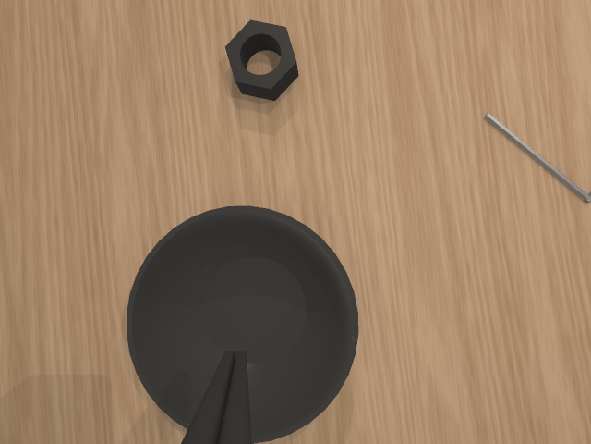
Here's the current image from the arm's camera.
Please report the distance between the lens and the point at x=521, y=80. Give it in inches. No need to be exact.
10 inches
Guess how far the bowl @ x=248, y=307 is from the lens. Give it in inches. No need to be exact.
10 inches
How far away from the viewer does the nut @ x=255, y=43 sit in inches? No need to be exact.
10 inches
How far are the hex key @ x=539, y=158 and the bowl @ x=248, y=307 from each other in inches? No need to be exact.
8 inches
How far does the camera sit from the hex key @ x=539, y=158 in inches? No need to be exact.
9 inches
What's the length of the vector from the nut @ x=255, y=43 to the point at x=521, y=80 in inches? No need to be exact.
7 inches
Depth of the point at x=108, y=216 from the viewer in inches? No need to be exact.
10 inches
